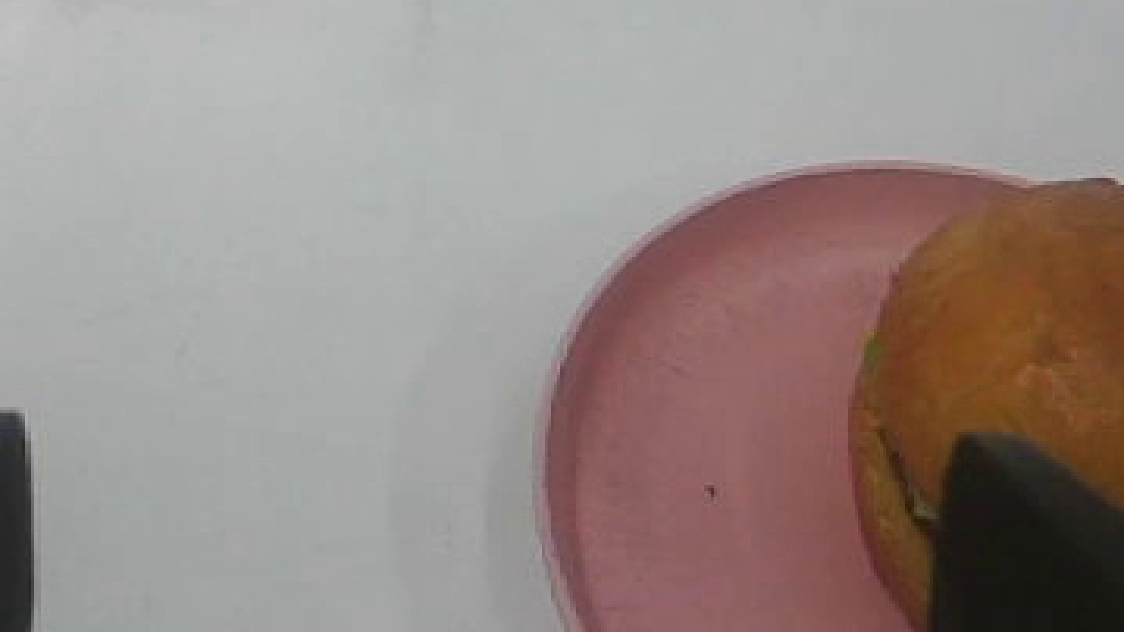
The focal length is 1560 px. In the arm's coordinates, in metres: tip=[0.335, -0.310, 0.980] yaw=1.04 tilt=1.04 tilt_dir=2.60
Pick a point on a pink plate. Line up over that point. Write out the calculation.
Pink plate: pixel (706, 499)
Spot straight below the gripper: below the image
Error right in the image ≈ 0.060 m
Error up in the image ≈ 0.119 m
Image right, in the arm's axes = (cos(yaw), sin(yaw)) = (cos(1.04), sin(1.04)) = (0.506, 0.862)
Image up, in the arm's axes = (-sin(yaw), cos(yaw)) = (-0.862, 0.506)
Move = error right × image right + error up × image up = 0.060 × (0.506, 0.862) + 0.119 × (-0.862, 0.506) = (-0.072, 0.112) m
New position = tip + move = (0.335, -0.310) + (-0.072, 0.112) = (0.263, -0.198) m
Length of the move = √((-0.072)² + 0.112²) = 0.133 m
Already lined up (within 0.02 m)? 0.133 ≥ 0.02, so no
